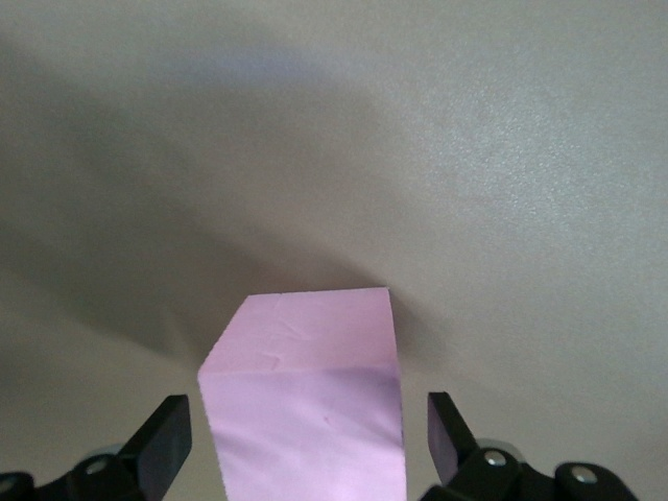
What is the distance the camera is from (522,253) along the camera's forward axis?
0.559 ft

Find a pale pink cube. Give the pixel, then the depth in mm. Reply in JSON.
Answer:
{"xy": [305, 402], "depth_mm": 128}

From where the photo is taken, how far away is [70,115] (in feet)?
0.528

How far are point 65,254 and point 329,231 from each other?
4.70 inches

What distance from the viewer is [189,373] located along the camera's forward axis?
19.6 centimetres

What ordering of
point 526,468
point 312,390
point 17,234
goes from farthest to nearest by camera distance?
point 17,234 → point 312,390 → point 526,468

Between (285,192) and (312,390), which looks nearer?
(312,390)

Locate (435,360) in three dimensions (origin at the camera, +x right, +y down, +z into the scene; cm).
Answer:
(4.6, 5.1, 18.8)

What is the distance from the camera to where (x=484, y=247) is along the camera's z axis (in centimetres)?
17.0

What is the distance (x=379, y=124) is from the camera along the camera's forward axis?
0.515 feet

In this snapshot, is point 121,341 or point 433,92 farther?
point 121,341

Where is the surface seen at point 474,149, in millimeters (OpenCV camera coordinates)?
(54, -40, 158)

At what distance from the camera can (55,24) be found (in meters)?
0.151

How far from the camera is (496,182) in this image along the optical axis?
6.37 inches

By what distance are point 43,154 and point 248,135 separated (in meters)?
0.087

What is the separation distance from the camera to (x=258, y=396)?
0.128 meters

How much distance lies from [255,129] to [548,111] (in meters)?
0.113

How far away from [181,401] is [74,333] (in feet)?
0.284
